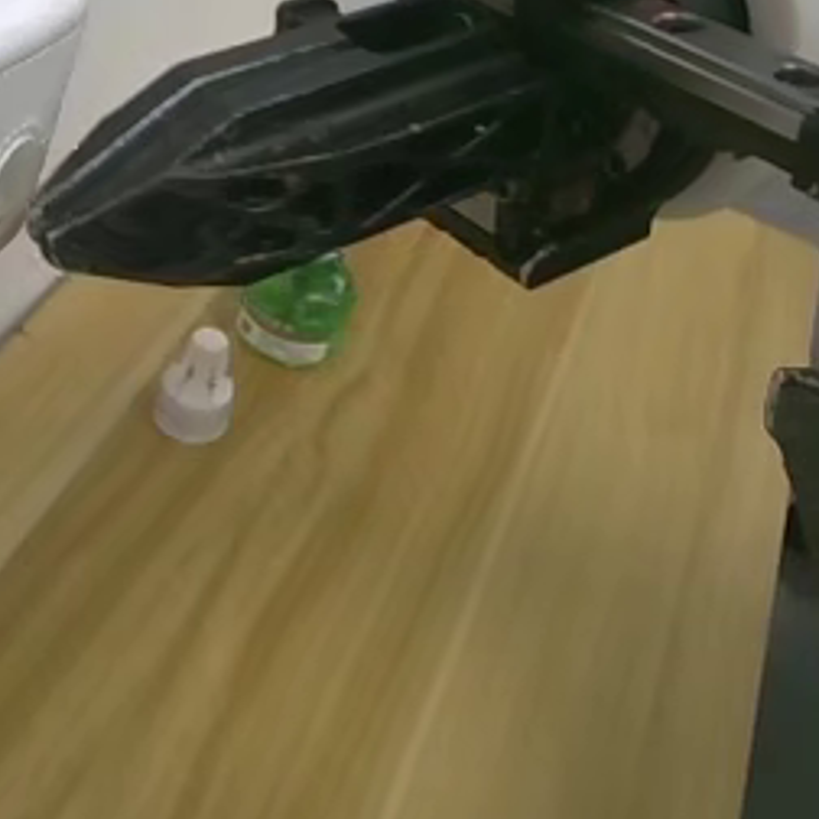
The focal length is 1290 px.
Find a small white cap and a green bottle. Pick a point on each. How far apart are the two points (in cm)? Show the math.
Small white cap: at (193, 404), depth ≈ 44.3 cm
Green bottle: at (294, 313), depth ≈ 47.9 cm
Gap across the image ≈ 4.7 cm
Depth gap = 47.9 − 44.3 = 3.6 cm
Distance = √(gap across the image² + depth gap²) = √(4.7² + 3.6²) = 5.9 cm
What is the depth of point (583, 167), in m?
0.202
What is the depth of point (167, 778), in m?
0.349
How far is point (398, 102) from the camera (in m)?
0.178
